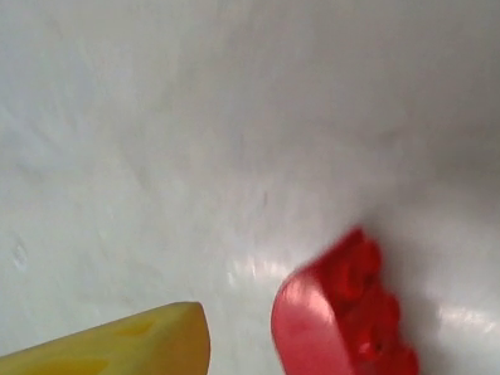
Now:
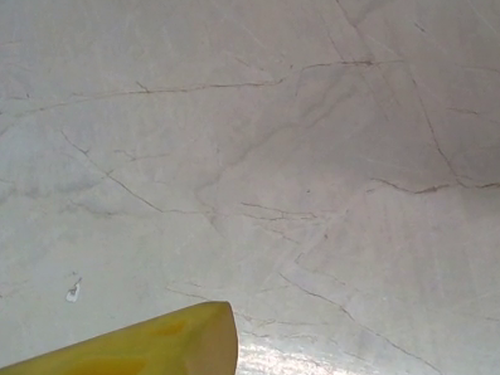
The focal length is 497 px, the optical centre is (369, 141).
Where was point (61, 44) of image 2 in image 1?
out of view
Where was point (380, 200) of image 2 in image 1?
[334, 151]
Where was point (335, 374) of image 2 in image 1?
hidden
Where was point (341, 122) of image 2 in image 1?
[279, 51]
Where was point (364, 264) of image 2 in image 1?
[319, 233]
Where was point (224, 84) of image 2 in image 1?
[139, 11]
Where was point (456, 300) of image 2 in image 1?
[435, 278]
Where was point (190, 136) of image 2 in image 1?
[110, 79]
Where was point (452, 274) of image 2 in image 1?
[429, 246]
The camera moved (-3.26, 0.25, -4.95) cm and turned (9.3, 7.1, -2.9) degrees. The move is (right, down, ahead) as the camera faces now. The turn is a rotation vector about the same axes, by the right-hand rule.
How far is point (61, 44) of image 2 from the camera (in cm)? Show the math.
In image 1: out of view, so can't triangulate
Estimated depth ≈ 21.9 cm
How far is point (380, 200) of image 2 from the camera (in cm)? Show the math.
In image 1: (334, 151)
Lens distortion: small
Corrected for the turn = (334, 151) rotated by (-9.3, -7.1, 2.9) degrees = (267, 230)
Shift in x = 267 - 380 = -113 px
Pixels from centre = 267 - 369 = -102 px
Depth = (focal length × move right - pixels from centre × move ahead) / shift = (497 × (-3.26) - (-102) × (-4.95)) / (-113) = (-1620.22 - 504.9) / (-113) = -2125.12 / (-113) = 18.8 cm
